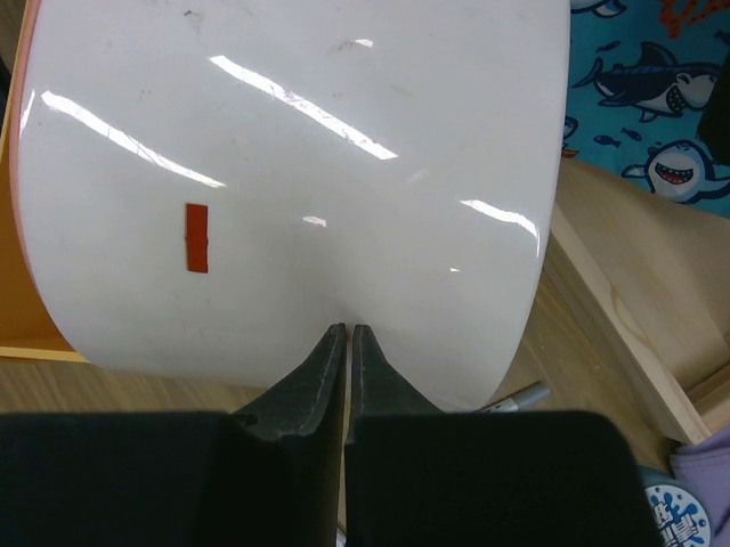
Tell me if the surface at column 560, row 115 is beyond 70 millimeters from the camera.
Yes.

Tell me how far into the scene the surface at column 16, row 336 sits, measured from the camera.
About 223 millimeters.

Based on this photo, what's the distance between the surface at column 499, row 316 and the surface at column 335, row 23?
About 101 millimeters.

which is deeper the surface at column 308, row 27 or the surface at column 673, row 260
The surface at column 673, row 260.

